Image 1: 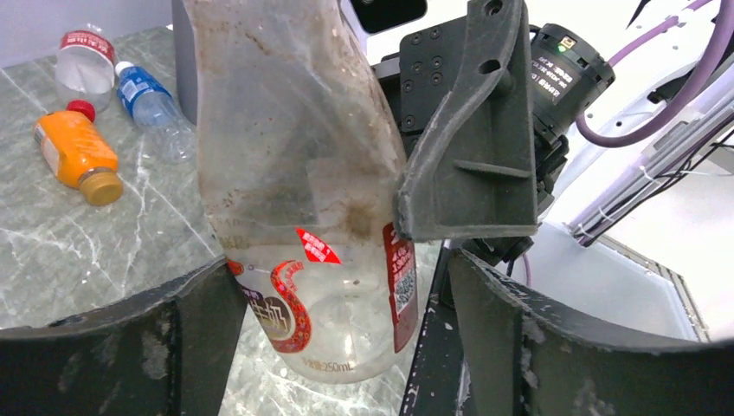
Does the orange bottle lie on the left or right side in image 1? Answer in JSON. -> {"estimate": "left"}
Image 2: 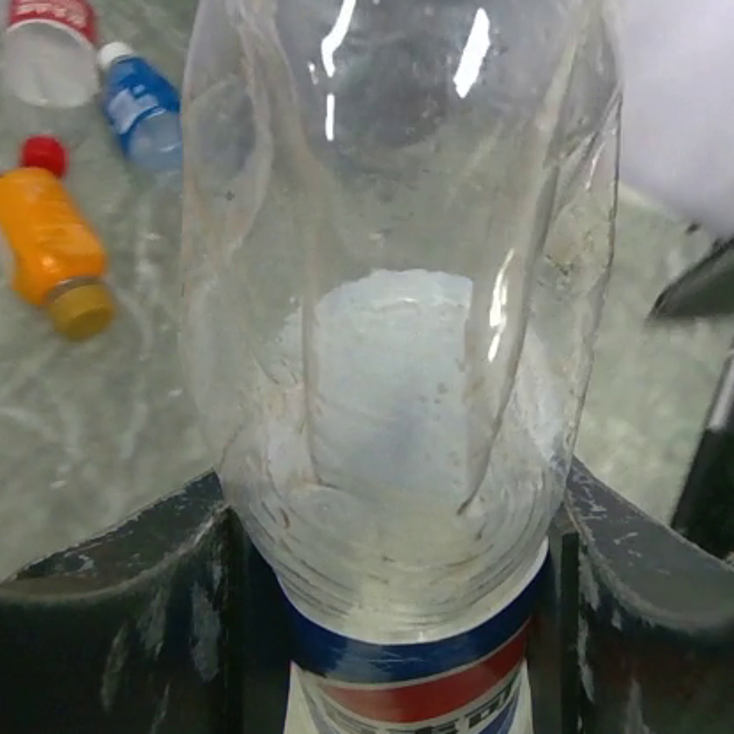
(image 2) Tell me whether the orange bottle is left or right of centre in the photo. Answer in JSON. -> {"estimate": "left"}
